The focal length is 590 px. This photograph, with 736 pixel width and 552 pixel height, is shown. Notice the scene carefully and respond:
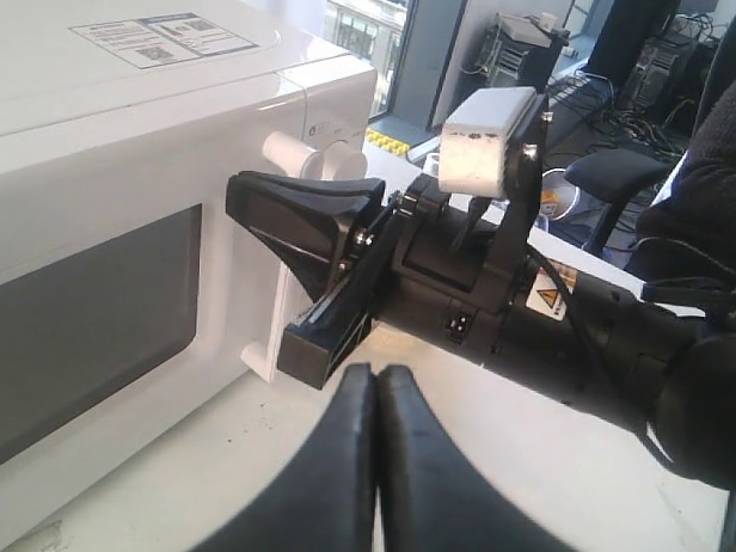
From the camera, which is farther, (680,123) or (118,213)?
(680,123)

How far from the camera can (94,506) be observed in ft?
1.313

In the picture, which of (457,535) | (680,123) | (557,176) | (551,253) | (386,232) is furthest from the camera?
(680,123)

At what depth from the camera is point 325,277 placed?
29.8cm

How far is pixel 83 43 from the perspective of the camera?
0.332 metres

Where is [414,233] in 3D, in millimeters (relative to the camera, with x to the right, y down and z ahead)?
(22, -20, 281)

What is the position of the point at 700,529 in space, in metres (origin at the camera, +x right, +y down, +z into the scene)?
(0.259, 0.197, 0.471)

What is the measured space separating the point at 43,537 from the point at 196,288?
18.6 cm

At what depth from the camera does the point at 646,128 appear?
3813 mm

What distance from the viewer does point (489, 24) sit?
2.872 metres

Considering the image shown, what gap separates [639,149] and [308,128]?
11.853 ft

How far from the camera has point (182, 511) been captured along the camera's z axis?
1.339 feet

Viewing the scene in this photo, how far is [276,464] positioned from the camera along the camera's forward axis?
17.64 inches

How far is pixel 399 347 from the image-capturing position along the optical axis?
0.565 m

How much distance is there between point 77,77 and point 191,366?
19.6cm

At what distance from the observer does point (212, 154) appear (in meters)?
0.302

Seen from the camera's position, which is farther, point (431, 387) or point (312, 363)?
point (431, 387)

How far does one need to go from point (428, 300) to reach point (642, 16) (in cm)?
446.4

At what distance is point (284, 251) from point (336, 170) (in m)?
0.115

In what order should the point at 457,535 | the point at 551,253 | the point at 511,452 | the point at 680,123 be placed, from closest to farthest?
1. the point at 457,535
2. the point at 511,452
3. the point at 551,253
4. the point at 680,123

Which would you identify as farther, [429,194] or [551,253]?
[551,253]

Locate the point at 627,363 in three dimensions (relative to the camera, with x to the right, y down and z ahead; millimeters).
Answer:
(115, 39, 265)

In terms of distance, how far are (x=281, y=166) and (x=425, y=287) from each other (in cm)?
11.9
